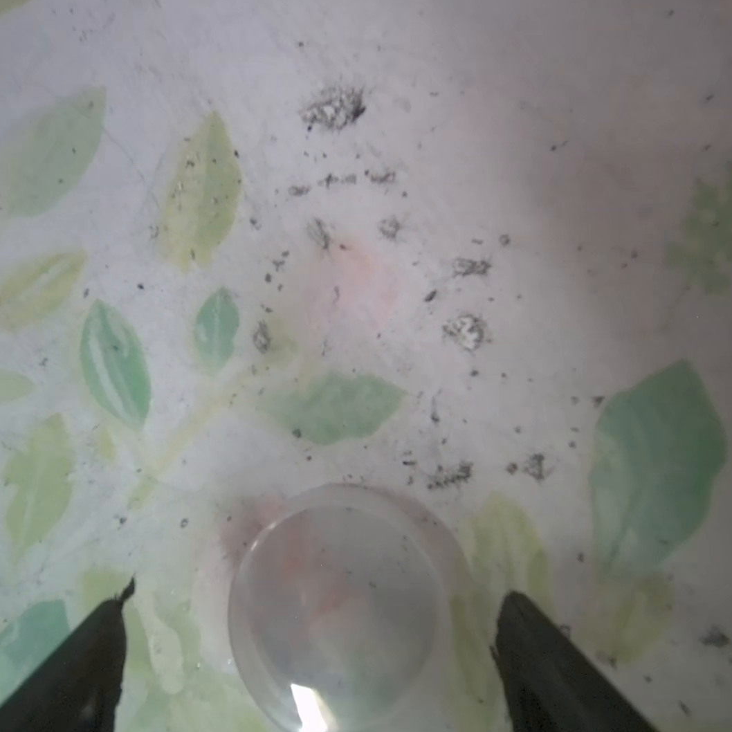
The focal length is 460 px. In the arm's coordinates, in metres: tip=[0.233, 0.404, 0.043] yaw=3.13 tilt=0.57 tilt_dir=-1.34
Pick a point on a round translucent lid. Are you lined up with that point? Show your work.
Round translucent lid: at (341, 609)
Spot straight below the gripper: (327, 569)
Error right in the image ~ 0.004 m
Error up in the image ~ -0.009 m
Image right, in the arm's axes = (cos(yaw), sin(yaw)) = (cos(3.13), sin(3.13)) = (-1.000, 0.012)
Image up, in the arm's axes = (-sin(yaw), cos(yaw)) = (-0.012, -1.000)
Move = error right * image right + error up * image up = 0.004 * (-1.000, 0.012) + (-0.009) * (-0.012, -1.000) = (-0.004, 0.009) m
New position = tip + move = (0.233, 0.404) + (-0.004, 0.009) = (0.229, 0.413) m
Length of the move = sqrt((-0.004)**2 + 0.009**2) = 0.010 m
Lined up (within 0.02 m)? 0.010 < 0.02, so yes
